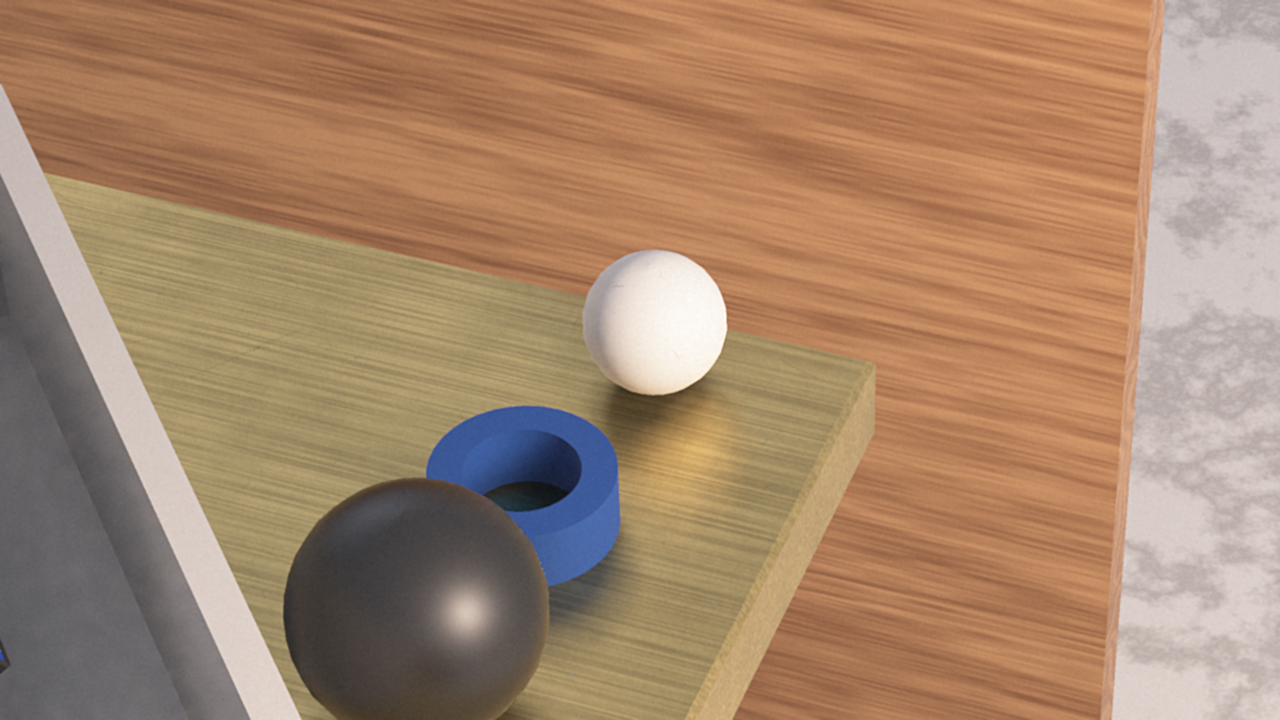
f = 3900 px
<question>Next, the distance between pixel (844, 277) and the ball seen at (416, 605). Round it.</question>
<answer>53 cm</answer>
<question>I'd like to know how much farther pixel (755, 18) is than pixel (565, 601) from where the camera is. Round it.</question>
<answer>36 cm</answer>
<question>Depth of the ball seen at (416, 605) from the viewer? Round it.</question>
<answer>94 cm</answer>
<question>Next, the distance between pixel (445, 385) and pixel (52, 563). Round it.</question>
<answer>12 cm</answer>
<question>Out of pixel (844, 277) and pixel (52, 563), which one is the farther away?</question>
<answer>pixel (844, 277)</answer>
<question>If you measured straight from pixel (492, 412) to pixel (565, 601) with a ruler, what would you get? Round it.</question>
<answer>6 cm</answer>
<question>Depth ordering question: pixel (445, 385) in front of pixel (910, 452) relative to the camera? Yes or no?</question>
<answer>yes</answer>
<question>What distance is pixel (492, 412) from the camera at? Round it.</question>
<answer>105 cm</answer>
